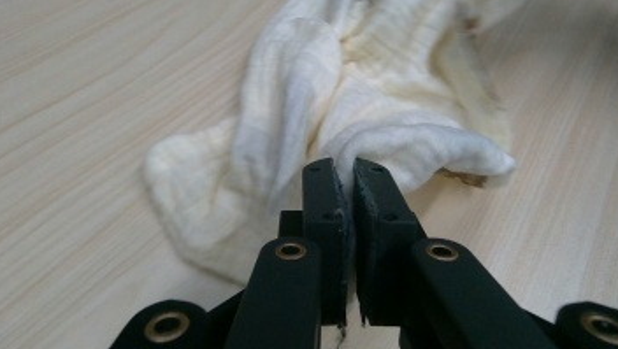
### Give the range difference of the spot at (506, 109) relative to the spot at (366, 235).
14.2 centimeters

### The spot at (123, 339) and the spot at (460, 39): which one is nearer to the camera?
the spot at (123, 339)

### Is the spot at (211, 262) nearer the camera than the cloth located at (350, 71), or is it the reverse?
the spot at (211, 262)

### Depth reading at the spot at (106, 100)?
20.6 centimeters

